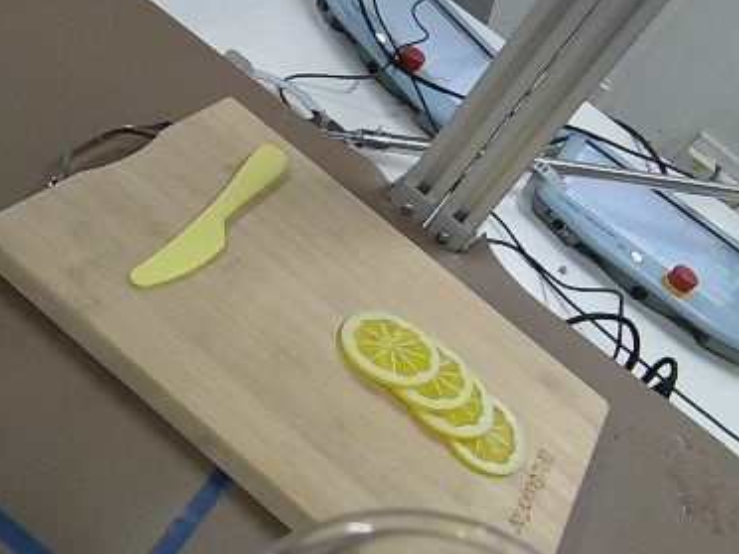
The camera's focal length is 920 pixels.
Of pixel (300, 189) and pixel (577, 265), which has the smaller depth?
Pixel (300, 189).

How far from pixel (716, 42) is pixel (734, 197)?
141.2 centimeters.

Give the 3D distance separating pixel (690, 342) and pixel (233, 302).
63.5 centimeters.

Along the viewing direction, how far away is pixel (598, 126)?
124.5 centimeters.

Distance from camera to pixel (233, 302): does it exceed 100 centimeters? True or false?
False.

Distance, pixel (300, 189) to pixel (577, 265)?
45.4 centimeters.

Check whether the distance from the camera to pixel (734, 197) is below 200 centimeters. True or false?
True.

